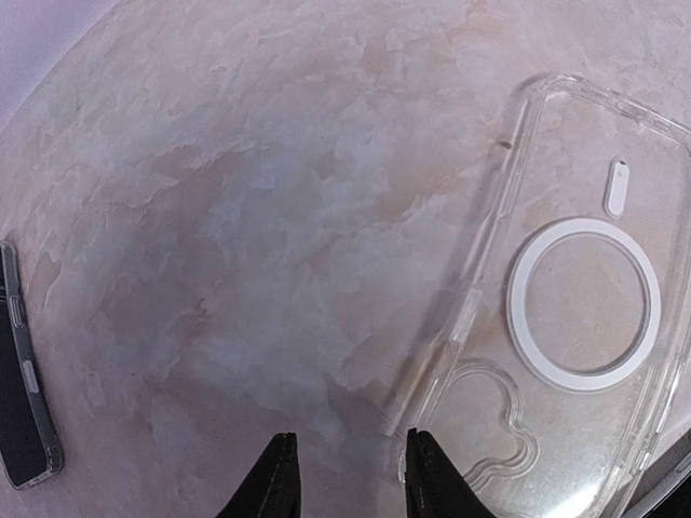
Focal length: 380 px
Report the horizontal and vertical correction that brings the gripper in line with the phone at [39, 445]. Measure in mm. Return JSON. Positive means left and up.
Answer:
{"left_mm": 162, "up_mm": -61}
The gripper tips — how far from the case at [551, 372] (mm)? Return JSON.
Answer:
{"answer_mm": 64}
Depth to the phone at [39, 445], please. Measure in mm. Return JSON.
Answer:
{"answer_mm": 137}
